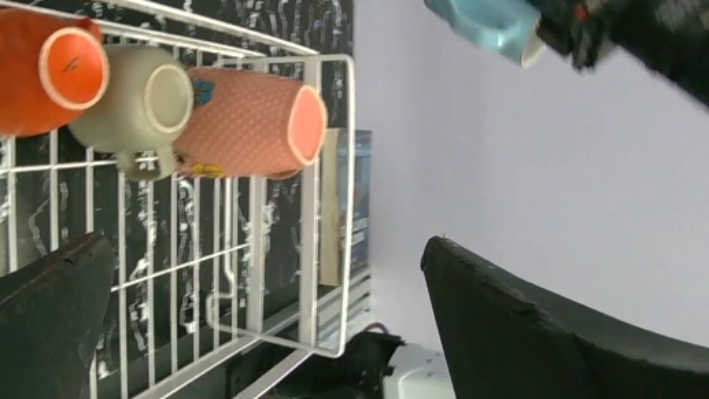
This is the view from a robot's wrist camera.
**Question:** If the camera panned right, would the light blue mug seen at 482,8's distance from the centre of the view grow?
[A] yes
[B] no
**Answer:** B

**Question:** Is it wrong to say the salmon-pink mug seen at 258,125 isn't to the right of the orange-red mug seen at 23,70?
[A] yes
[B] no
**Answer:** A

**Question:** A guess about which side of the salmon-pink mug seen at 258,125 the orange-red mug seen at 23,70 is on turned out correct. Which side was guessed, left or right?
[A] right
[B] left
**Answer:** B

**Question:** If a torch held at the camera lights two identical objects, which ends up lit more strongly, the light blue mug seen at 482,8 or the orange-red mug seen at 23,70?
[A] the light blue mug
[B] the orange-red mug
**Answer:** B

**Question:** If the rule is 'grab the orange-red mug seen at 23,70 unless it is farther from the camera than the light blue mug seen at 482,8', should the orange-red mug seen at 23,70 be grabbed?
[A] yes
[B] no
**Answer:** A

